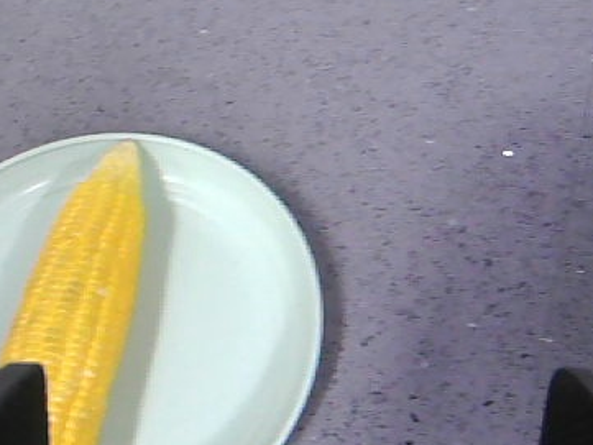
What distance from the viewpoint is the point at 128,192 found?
1.221ft

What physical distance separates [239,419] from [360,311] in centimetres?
7.8

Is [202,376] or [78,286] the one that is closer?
[78,286]

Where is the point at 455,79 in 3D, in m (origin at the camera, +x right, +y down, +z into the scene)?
(0.089, -0.080, 0.452)

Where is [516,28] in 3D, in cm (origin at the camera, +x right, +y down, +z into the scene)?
(12.7, -11.2, 47.1)

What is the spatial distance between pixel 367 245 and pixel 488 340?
0.241 ft

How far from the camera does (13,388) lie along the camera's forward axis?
10.5 cm

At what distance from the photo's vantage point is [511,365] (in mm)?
369

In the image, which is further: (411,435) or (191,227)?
(191,227)

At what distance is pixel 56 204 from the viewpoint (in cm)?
39.9

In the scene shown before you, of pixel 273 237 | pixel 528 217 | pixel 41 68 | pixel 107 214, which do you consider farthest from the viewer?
pixel 41 68

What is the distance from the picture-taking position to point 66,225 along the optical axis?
0.35 meters

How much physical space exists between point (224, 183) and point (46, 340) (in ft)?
0.39

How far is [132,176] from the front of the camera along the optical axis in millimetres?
380

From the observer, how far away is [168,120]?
440 millimetres

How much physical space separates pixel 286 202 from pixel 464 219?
0.294 feet

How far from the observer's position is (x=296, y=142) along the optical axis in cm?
43.2

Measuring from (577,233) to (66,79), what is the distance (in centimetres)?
28.5

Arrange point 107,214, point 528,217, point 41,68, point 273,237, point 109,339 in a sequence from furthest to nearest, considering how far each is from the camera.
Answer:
point 41,68, point 528,217, point 273,237, point 107,214, point 109,339

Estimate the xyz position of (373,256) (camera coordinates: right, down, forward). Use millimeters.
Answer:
(38, 17, 397)

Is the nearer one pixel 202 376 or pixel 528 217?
pixel 202 376

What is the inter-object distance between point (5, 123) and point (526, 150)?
278 millimetres

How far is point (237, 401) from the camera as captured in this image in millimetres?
354
